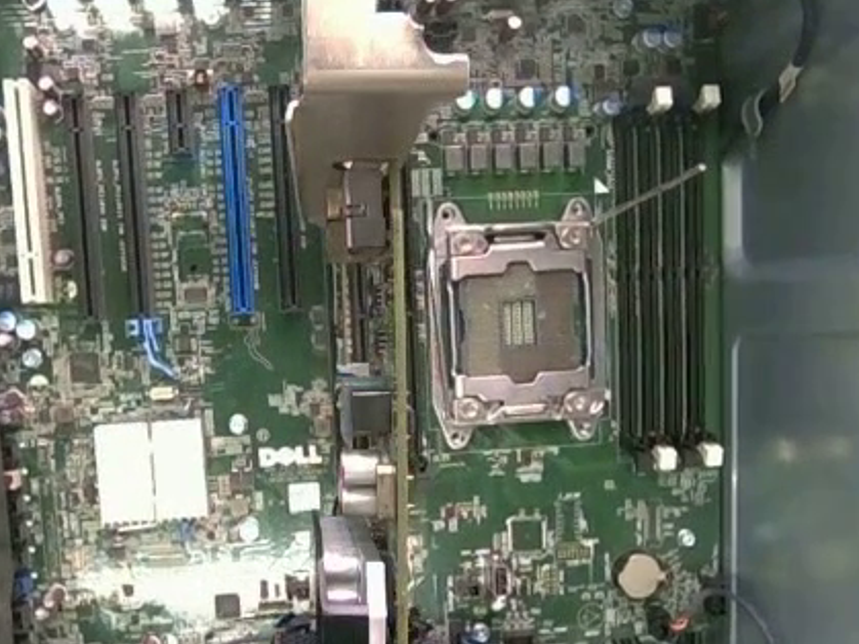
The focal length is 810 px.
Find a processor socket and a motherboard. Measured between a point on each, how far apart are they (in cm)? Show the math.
Processor socket: at (517, 290), depth ≈ 34.0 cm
Motherboard: at (193, 396), depth ≈ 33.7 cm
Difference in the image plane ≈ 14.3 cm
Depth difference = 34.0 - 33.7 = 0.3 cm
Straight-line distance = sqrt(difference in the image plane^2 + depth difference^2) = sqrt(14.3^2 + 0.3^2) = 14.3 cm
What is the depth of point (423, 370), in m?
0.341
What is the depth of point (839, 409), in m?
0.283
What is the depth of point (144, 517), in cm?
33.6
